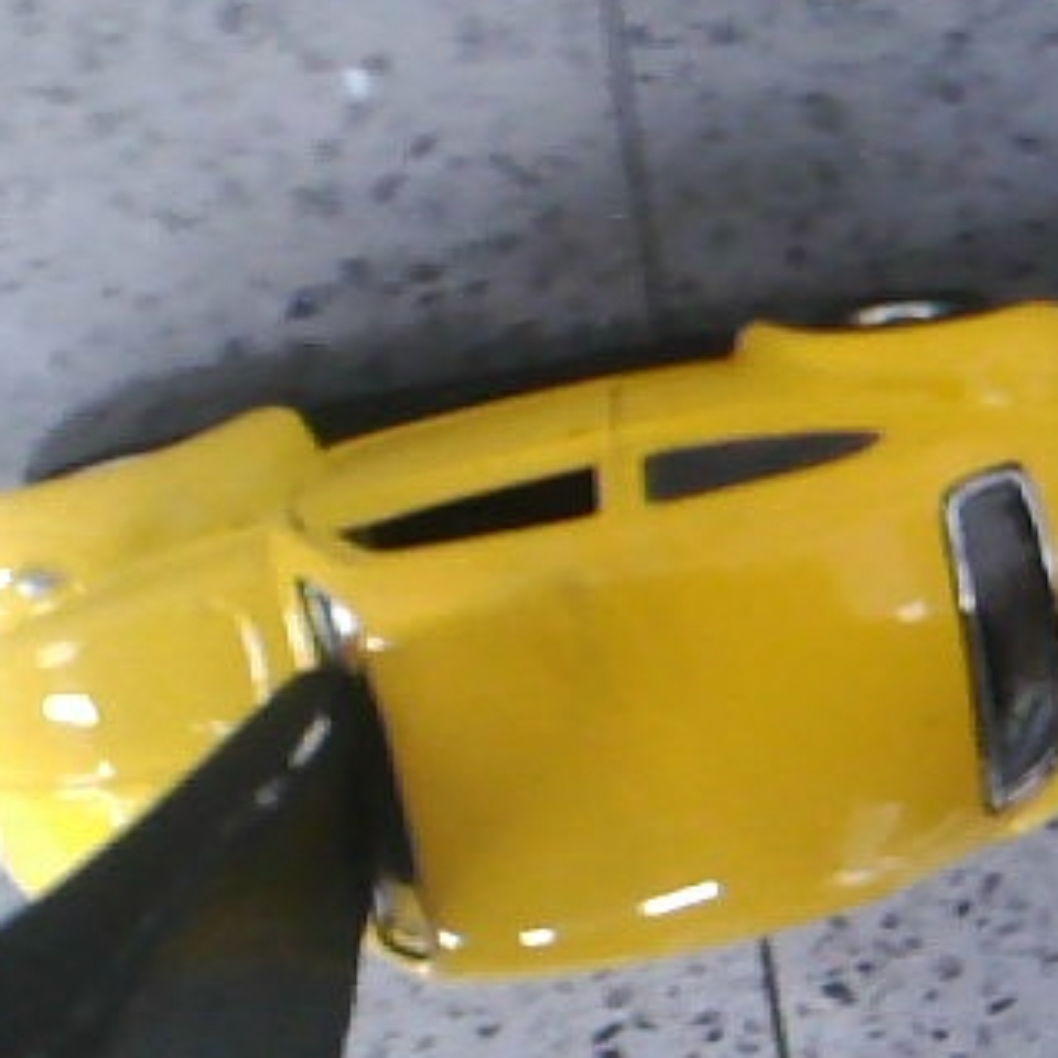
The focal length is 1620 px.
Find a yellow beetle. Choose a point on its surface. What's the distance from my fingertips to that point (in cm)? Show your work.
Where the fingertips would meet: at (784, 785), depth ≈ 11.7 cm
Yellow beetle: at (735, 639), depth ≈ 11.1 cm
Ahead = object depth − fingertip depth = 11.1 − 11.7 = -0.6 cm
Right of the fingertips ≈ -0.3 cm
Down from the fingertips ≈ -1.1 cm
Straight-line distance = √(ahead² + right² + down²) = √((-0.6)² + (-0.3)² + (-1.1)²) = 1.3 cm
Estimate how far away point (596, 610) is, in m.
0.110
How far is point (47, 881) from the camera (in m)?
0.122
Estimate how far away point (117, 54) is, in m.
0.143
